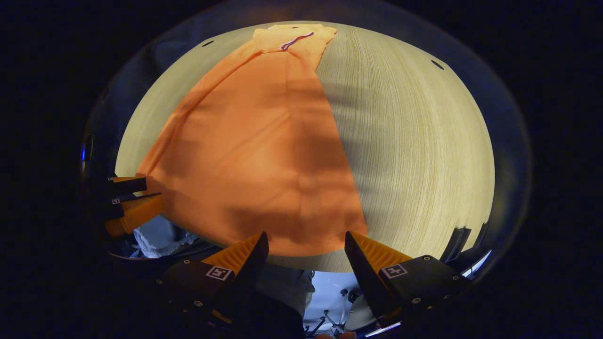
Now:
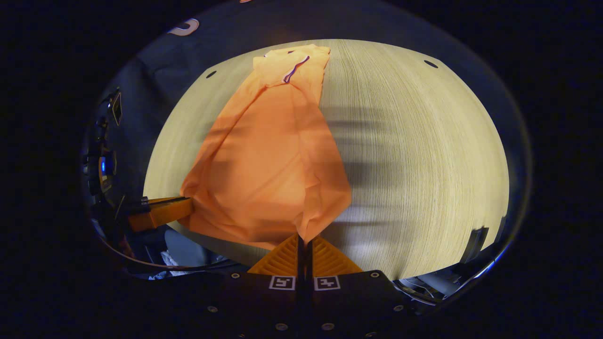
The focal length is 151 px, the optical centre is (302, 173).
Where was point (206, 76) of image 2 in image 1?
[202, 45]
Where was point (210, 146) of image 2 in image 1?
[186, 106]
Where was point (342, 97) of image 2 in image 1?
[340, 70]
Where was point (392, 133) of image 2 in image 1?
[388, 111]
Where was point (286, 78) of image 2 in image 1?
[284, 46]
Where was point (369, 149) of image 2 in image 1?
[362, 122]
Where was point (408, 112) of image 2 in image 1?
[407, 97]
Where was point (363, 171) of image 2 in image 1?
[353, 143]
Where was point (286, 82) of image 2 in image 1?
[284, 49]
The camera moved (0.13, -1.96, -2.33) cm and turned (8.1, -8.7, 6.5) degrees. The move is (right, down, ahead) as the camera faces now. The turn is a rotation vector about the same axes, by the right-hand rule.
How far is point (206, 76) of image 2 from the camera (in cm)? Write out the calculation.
Match in image 1: (202, 45)
Lens distortion: too large to triangulate
Estimated depth: about 40.7 cm
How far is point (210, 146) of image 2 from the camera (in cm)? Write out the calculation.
Match in image 1: (186, 106)
Lens distortion: too large to triangulate
Estimated depth: about 22.6 cm
